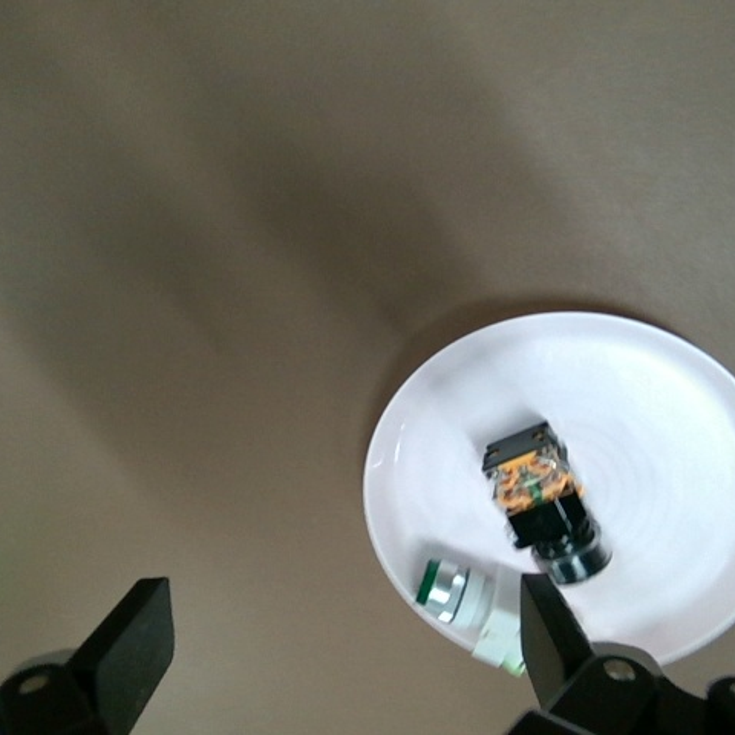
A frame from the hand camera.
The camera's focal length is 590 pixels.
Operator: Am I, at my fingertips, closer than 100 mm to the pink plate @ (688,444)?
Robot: No
